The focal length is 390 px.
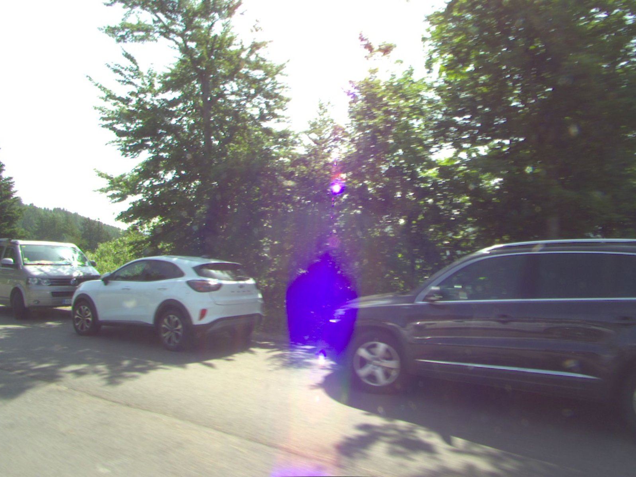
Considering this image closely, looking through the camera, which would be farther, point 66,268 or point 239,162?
point 66,268

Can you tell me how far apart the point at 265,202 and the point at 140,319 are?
15.3 ft

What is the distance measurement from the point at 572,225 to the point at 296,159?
637cm

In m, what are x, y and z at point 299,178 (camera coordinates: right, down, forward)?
(-0.53, -1.68, 11.40)

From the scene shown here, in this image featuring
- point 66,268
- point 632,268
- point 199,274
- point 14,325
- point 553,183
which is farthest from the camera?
point 66,268

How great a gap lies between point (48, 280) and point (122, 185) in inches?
157

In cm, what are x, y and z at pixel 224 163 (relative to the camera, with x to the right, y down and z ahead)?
(-241, -185, 1018)

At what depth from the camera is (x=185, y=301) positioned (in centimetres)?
624

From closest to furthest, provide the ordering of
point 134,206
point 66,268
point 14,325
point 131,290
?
point 131,290 < point 14,325 < point 66,268 < point 134,206

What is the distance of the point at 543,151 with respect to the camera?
20.6ft

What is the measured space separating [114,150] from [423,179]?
8011mm

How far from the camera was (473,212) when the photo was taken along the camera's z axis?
7120 mm

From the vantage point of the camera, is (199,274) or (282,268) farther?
(282,268)

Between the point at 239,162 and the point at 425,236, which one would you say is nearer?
the point at 425,236

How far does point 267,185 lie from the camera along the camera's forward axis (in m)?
11.0

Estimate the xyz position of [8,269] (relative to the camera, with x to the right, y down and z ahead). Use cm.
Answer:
(-806, 77, 1031)

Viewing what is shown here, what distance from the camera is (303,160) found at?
1002 cm

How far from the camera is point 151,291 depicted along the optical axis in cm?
676

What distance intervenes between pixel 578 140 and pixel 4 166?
130 ft

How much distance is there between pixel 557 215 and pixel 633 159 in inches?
49.2

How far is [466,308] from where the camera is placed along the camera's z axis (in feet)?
12.6

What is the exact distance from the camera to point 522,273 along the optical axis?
3690 millimetres

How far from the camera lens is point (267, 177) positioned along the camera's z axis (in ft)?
34.7
